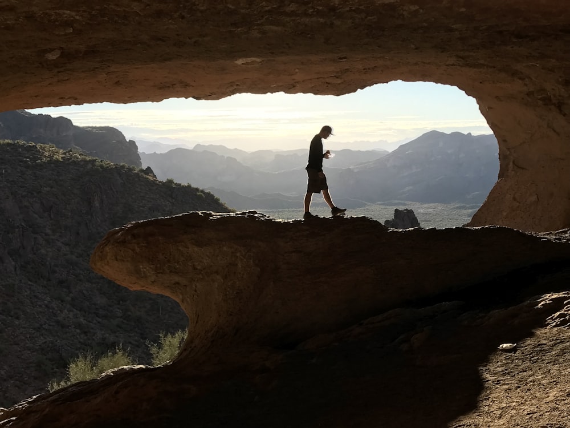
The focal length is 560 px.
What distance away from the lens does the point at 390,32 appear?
727 cm

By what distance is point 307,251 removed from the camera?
7.19m

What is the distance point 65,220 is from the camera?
31844 mm

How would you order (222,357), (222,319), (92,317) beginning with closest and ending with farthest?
(222,357) → (222,319) → (92,317)

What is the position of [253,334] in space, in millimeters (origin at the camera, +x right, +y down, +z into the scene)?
(-355, 1346, 6266)

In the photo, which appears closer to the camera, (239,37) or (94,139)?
(239,37)

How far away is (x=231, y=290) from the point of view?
7.06 m

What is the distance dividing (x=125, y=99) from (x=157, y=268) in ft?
10.00

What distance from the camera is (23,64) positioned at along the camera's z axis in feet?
21.8

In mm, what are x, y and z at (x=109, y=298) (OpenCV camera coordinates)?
(-8953, 4295, 28531)

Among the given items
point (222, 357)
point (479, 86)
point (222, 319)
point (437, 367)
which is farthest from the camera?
point (479, 86)

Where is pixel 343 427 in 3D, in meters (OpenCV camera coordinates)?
(0.44, 1.59, 4.16)

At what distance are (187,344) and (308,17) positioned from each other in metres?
4.37

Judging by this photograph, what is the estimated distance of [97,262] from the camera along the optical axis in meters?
7.88

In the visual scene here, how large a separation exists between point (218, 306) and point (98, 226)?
2769cm

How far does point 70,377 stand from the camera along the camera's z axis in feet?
76.0

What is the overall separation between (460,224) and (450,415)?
42325mm

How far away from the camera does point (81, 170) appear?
36.1 m

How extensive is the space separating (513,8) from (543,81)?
2477mm

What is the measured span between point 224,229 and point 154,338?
72.2 ft

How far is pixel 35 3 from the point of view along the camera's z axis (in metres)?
5.73

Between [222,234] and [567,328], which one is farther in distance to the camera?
[222,234]

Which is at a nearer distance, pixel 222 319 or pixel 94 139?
pixel 222 319
